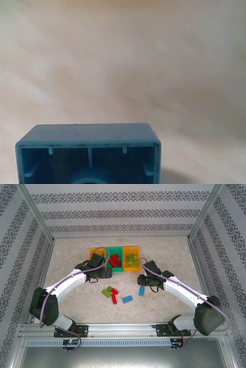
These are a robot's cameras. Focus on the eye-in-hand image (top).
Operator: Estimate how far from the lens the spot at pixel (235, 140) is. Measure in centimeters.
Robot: Estimated at 18.6 centimeters.
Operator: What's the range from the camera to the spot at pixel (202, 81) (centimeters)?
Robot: Roughly 19.4 centimeters.
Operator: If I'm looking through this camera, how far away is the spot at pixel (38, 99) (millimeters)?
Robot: 210 millimeters.
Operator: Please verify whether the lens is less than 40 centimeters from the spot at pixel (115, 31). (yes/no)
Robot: yes
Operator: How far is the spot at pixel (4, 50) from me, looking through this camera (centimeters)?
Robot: About 21.9 centimeters from the camera.
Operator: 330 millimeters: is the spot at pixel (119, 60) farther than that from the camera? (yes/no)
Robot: no
